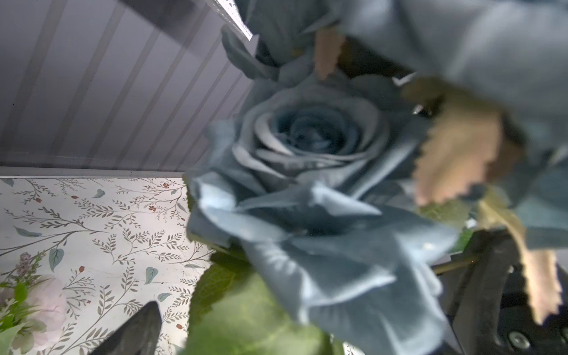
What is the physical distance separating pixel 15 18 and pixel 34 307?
0.287m

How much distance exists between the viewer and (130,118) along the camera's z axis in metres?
0.408

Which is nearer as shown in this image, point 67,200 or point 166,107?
point 67,200

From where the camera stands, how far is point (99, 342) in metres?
0.237

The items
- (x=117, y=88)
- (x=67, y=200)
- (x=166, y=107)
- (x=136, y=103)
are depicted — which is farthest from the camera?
(x=166, y=107)

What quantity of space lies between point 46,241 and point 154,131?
264 millimetres

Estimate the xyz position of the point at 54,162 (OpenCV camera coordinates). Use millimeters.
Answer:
(-391, -24, 360)

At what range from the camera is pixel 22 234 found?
0.833 feet

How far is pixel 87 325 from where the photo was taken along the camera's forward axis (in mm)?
240

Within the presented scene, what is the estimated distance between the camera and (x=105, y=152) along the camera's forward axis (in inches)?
16.41

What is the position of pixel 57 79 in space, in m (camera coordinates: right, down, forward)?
(-0.312, -0.126, 0.293)

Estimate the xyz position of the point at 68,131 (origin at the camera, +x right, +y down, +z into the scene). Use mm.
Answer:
(-350, -69, 344)

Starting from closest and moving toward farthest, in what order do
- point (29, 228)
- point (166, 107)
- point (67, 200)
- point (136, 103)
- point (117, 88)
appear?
point (29, 228), point (67, 200), point (117, 88), point (136, 103), point (166, 107)

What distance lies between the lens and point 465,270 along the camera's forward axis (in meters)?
0.119

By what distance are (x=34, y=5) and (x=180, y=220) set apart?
1.162ft

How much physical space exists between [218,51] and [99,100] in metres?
0.234

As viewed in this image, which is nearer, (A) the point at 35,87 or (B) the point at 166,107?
(A) the point at 35,87

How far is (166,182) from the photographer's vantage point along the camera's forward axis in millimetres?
525

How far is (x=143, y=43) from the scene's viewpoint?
345mm

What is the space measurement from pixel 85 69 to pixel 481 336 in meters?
0.484

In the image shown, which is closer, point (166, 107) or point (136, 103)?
point (136, 103)

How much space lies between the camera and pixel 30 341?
18.4 centimetres

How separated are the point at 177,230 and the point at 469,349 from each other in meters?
0.448
